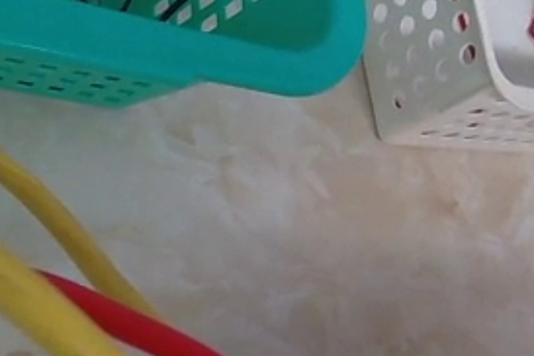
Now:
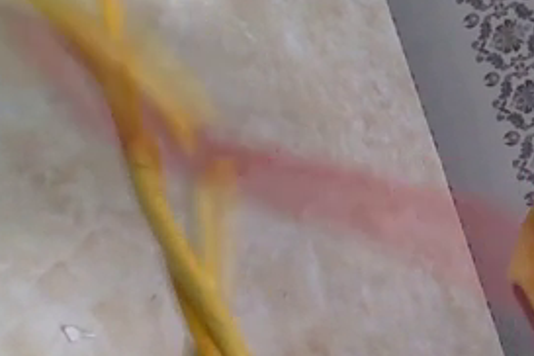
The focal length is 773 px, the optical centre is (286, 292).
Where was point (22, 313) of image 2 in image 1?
out of view
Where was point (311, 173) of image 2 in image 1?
out of view
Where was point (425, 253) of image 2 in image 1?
out of view
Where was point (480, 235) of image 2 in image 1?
out of view
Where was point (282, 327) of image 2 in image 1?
out of view
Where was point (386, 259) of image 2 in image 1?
out of view
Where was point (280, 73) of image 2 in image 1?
out of view
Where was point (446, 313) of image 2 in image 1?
out of view
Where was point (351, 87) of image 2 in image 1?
out of view
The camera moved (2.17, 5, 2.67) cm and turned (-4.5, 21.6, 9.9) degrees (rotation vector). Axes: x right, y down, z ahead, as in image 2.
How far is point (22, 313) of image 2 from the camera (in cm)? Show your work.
In image 1: out of view, so can't triangulate
Depth ≈ 30.2 cm
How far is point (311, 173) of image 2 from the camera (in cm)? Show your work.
In image 1: out of view, so can't triangulate
Depth ≈ 50.4 cm
